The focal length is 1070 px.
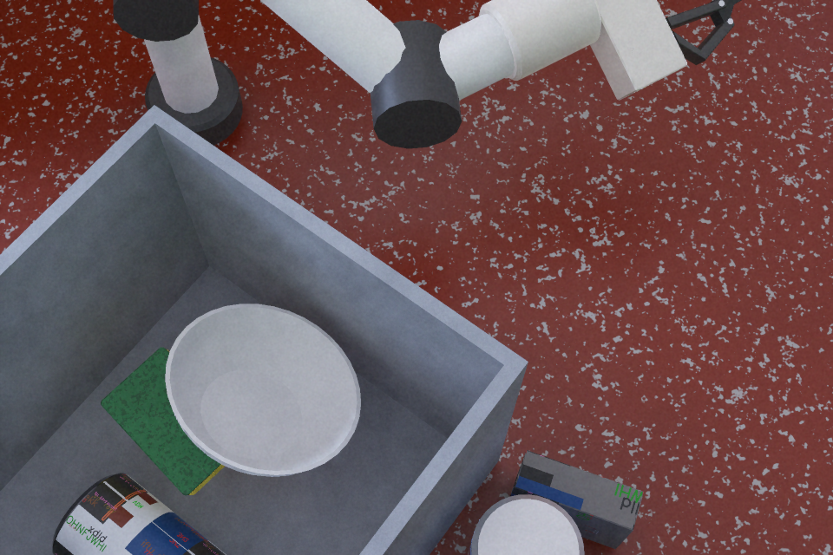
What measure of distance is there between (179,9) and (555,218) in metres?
0.357

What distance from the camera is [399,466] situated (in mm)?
829

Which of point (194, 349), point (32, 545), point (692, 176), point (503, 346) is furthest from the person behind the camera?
point (692, 176)

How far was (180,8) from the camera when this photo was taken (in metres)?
0.787

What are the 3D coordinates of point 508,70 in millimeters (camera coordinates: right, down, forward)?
(66, -149, 769)

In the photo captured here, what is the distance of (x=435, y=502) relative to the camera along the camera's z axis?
649 mm

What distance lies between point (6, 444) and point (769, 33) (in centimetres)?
76.0

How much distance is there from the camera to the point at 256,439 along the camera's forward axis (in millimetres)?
740

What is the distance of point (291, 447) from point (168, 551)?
0.107 meters

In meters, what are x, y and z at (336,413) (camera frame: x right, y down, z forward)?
(-0.056, 0.095, 0.753)

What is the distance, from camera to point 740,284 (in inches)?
35.46

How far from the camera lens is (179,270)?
85.6 centimetres

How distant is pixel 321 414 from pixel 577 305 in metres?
0.252

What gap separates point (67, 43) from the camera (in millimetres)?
998

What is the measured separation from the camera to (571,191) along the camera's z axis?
0.937m

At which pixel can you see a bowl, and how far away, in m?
[262, 389], 0.767 m

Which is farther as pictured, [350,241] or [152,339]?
[152,339]
